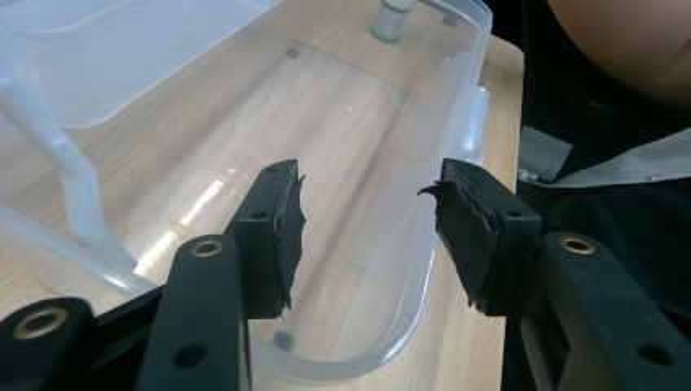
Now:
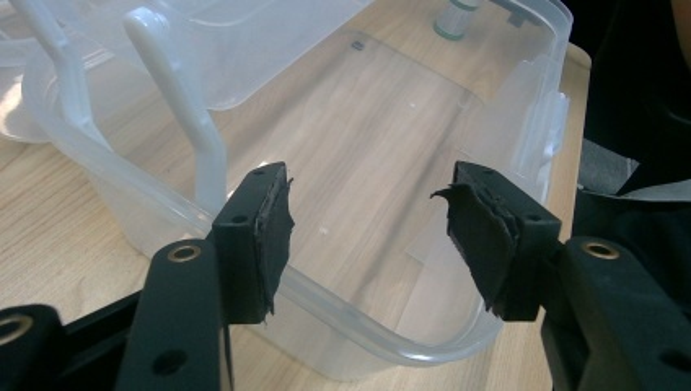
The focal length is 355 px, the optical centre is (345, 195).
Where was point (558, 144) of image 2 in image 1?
[477, 137]
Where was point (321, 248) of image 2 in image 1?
hidden
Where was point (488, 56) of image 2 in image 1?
[425, 56]
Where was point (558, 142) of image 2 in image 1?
[477, 136]
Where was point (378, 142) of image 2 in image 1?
[316, 149]
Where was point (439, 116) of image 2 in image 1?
[378, 118]
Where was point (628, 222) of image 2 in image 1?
[567, 208]
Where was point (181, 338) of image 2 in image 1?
on the gripper
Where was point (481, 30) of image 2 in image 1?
[418, 32]
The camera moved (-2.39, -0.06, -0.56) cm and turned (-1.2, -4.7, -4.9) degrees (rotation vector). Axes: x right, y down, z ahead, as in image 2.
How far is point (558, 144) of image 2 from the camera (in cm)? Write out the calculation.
In image 1: (477, 137)
Lens distortion: small
Without the rotation = (477, 137) rotated by (1.2, 4.7, 4.9) degrees = (517, 140)
Parallax in x = 517 − 558 = -41 px
Pixels from centre = 517 − 345 = 172 px
Depth = (focal length × move right − pixels from centre × move ahead) ÷ parallax = (355 × (-2.39) − 172 × (-0.56)) ÷ (-41) = (-848.45 − (-96.32)) ÷ (-41) = -752.13 ÷ (-41) = 18.3 cm
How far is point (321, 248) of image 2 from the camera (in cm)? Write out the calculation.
In image 1: hidden, so can't triangulate
Depth ≈ 22.6 cm
